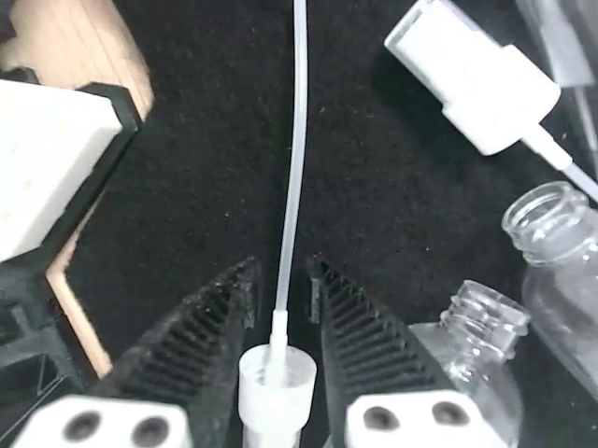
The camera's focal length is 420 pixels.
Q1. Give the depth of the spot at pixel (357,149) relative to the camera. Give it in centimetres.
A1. It's roughly 12.6 cm from the lens.

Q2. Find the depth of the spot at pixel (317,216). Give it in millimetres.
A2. I'd say 130 mm.

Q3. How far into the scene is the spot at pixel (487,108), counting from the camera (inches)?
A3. Somewhere near 4.2 in.

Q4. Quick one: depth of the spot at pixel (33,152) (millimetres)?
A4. It's about 113 mm away.

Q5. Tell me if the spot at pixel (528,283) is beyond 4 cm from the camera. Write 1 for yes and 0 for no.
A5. 1

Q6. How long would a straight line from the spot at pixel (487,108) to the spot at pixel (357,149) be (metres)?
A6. ~0.036 m

